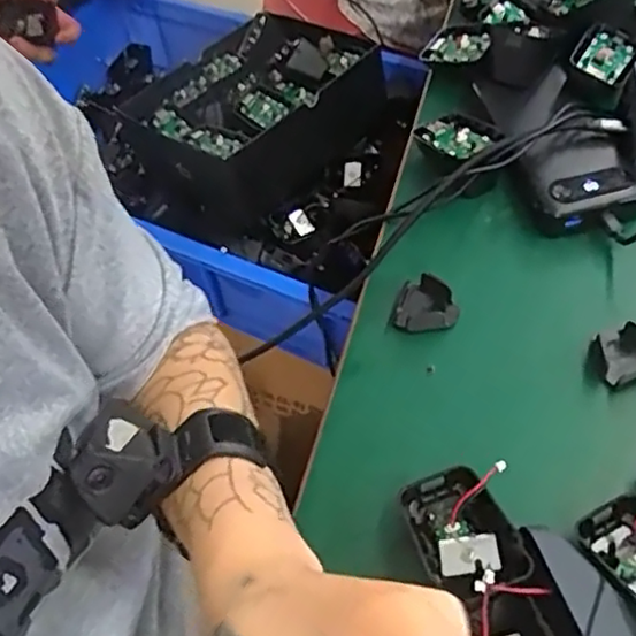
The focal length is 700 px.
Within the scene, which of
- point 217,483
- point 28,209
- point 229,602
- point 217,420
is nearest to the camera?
point 229,602

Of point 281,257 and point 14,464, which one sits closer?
point 14,464

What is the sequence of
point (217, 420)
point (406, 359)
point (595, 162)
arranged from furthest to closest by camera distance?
point (595, 162) > point (406, 359) > point (217, 420)

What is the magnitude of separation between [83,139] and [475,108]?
1.120 ft

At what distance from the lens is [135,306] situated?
1.163ft

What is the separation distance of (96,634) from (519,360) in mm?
276

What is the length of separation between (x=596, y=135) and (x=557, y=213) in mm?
73

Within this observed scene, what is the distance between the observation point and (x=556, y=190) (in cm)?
46.3

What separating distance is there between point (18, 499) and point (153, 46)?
94.1 cm

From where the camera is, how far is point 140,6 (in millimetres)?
1043

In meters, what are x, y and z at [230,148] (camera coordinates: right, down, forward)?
(-0.088, -0.170, 0.706)

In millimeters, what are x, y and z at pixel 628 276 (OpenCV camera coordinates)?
(211, -28, 471)

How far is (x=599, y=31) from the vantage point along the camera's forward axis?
20.63 inches

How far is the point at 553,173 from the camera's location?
47.1cm

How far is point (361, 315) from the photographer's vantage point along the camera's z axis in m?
0.444

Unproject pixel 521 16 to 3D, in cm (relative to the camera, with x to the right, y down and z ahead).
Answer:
(16.4, -24.3, 55.5)

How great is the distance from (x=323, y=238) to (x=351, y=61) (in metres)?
0.208

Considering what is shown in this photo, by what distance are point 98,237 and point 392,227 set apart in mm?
243

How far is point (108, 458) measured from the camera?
29.6 centimetres

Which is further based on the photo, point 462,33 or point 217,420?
point 462,33

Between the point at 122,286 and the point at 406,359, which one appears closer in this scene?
the point at 122,286

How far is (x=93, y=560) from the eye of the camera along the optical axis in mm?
383

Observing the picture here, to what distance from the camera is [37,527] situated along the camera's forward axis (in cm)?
28.6
